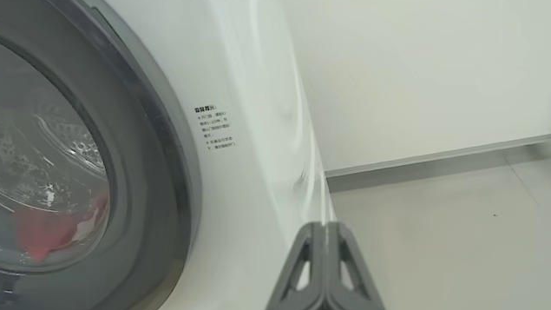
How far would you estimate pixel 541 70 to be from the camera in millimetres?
867

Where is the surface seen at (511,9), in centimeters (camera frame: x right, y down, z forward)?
(45.7, -28.3, 81.9)

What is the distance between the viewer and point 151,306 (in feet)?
1.453

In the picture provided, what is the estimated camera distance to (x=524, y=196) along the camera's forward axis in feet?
2.840

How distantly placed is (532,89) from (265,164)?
2.459 feet

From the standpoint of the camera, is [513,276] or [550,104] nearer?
[513,276]

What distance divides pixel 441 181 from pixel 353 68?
350mm

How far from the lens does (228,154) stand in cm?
40.2

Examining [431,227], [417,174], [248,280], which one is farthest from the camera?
[417,174]

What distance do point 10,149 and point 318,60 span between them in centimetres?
59.3

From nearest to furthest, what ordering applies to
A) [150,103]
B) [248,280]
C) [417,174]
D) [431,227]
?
[150,103]
[248,280]
[431,227]
[417,174]

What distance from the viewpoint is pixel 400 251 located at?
0.811 metres

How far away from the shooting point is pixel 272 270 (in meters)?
0.457

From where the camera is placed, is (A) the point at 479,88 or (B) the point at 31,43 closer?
(B) the point at 31,43

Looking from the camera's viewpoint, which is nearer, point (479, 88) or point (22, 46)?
point (22, 46)

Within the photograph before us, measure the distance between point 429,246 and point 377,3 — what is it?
0.483 m

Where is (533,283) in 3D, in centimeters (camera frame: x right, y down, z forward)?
(41.8, 20.8, 64.9)

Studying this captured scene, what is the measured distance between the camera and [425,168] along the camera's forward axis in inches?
42.52

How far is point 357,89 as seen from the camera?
0.934 metres

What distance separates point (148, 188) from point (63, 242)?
0.199m

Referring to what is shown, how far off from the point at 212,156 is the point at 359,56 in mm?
587

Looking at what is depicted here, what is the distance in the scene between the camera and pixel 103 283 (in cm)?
44.8

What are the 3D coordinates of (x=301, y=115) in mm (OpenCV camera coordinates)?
(41, -60, 680)
